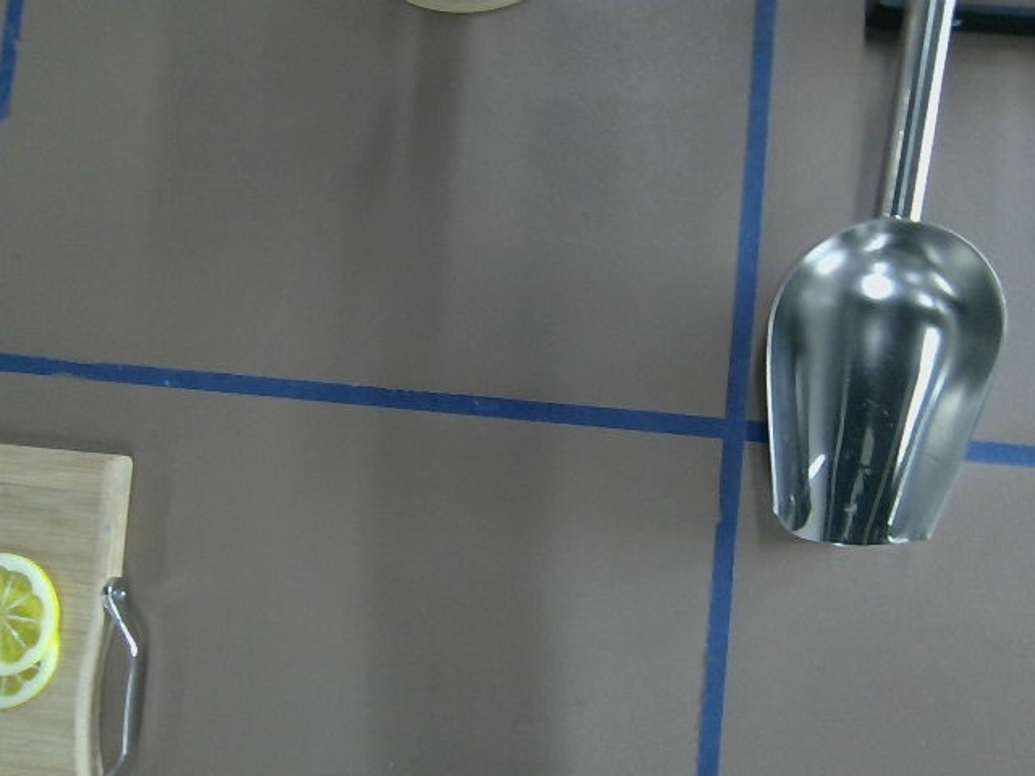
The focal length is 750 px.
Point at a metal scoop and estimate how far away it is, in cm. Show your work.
Pixel: (890, 316)
Edges: (810, 250), (1004, 304)
Span in the image = √((1004 - 810)² + (304 - 250)²) = 201 px
Physical span ≈ 8.3 cm
Distance from the camera = focal length × physical span / span in the image = 750 × 8.3 / 201 = 31.0 cm
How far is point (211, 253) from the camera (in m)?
0.392
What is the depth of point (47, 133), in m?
0.404
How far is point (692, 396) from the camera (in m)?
0.367
